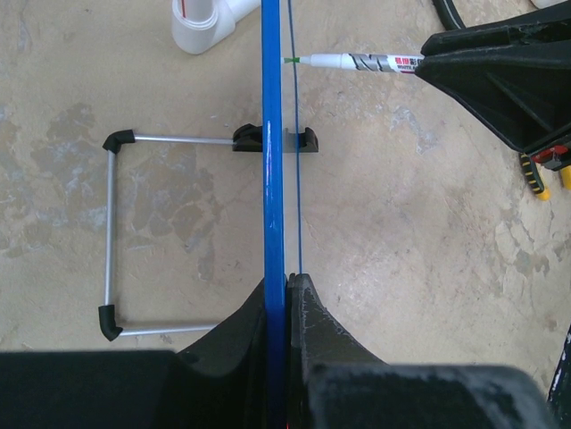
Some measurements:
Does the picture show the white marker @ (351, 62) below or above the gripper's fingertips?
above

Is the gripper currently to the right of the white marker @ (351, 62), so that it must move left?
no

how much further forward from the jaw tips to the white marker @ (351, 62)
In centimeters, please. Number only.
14.5

